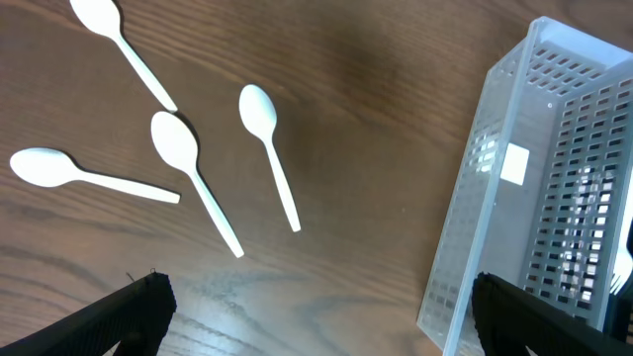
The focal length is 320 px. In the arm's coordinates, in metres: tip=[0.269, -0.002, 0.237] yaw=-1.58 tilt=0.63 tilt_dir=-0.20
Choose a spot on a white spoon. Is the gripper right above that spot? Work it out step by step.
White spoon: pixel (43, 166)
Spot straight below the gripper: (284, 246)
Error right in the picture ~ -0.244 m
Error up in the picture ~ 0.076 m
Picture right, in the arm's axes = (cos(yaw), sin(yaw)) = (cos(-1.58), sin(-1.58)) = (-0.009, -1.000)
Picture up, in the arm's axes = (-sin(yaw), cos(yaw)) = (1.000, -0.009)
Move = error right * picture right + error up * picture up = -0.244 * (-0.009, -1.000) + 0.076 * (1.000, -0.009) = (0.078, 0.243) m
Goal = tip + move = (0.269, -0.002) + (0.078, 0.243) = (0.347, 0.241) m
Distance to move = sqrt(0.078**2 + 0.243**2) = 0.255 m
Lined up (within 0.02 m)? 0.255 >= 0.02, so no
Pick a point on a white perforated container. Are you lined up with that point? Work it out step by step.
White perforated container: pixel (532, 223)
Spot straight below the gripper: (284, 246)
Error right in the picture ~ 0.288 m
Error up in the picture ~ 0.028 m
Picture right, in the arm's axes = (cos(yaw), sin(yaw)) = (cos(-1.58), sin(-1.58)) = (-0.009, -1.000)
Picture up, in the arm's axes = (-sin(yaw), cos(yaw)) = (1.000, -0.009)
Move = error right * picture right + error up * picture up = 0.288 * (-0.009, -1.000) + 0.028 * (1.000, -0.009) = (0.025, -0.288) m
Goal = tip + move = (0.269, -0.002) + (0.025, -0.288) = (0.294, -0.290) m
Distance to move = sqrt(0.025**2 + (-0.288)**2) = 0.289 m
Lined up (within 0.02 m)? 0.289 >= 0.02, so no
